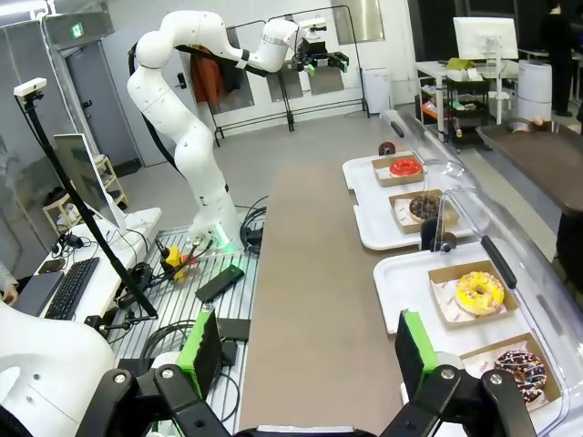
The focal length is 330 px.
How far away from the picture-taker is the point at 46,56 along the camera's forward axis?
7.809 feet

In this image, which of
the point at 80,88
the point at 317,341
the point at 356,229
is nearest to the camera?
the point at 317,341

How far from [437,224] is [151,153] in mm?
4406

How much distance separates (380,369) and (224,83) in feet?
14.012

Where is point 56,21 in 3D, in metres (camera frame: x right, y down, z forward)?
(-2.566, -2.235, 2.394)

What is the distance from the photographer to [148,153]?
4252 millimetres

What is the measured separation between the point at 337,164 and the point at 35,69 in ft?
10.463

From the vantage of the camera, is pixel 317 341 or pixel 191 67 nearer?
pixel 317 341

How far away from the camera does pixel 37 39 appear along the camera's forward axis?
2213 millimetres

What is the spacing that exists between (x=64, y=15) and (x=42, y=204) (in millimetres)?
2183

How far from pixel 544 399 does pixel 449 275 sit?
30.7cm

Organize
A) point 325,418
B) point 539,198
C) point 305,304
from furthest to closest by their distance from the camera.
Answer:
point 539,198, point 305,304, point 325,418

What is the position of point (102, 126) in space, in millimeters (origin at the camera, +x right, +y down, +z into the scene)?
(-2644, -1406, 3935)

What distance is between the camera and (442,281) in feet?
1.931

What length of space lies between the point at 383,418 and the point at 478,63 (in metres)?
3.587

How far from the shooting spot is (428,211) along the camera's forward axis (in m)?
0.745

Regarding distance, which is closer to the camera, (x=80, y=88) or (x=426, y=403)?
(x=426, y=403)

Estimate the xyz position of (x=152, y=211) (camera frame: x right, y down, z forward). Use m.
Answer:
(-0.572, -0.062, 1.273)

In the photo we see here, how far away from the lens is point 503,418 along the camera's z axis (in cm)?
6.7

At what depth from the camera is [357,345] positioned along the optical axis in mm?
536

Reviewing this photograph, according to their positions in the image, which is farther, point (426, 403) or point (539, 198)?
point (539, 198)

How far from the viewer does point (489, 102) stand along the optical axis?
2750mm

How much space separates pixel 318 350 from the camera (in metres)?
0.545
